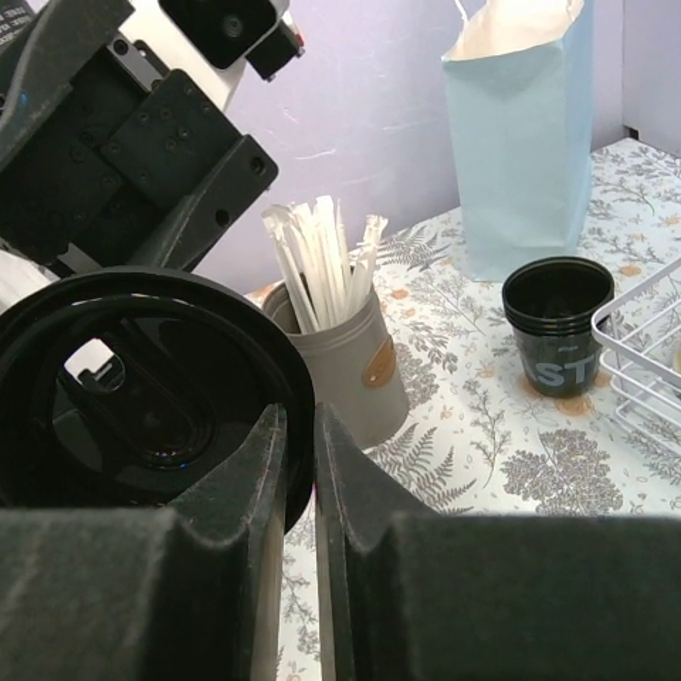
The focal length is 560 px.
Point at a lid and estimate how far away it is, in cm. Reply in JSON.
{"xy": [125, 379], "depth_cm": 14.5}
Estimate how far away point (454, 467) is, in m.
0.508
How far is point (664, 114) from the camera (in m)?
0.773
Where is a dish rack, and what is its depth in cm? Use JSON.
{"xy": [664, 410], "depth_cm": 48.0}
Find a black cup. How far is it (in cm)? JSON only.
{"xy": [551, 298], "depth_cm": 51.9}
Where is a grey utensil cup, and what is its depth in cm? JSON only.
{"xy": [352, 361], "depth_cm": 48.9}
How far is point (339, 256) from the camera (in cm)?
51.4
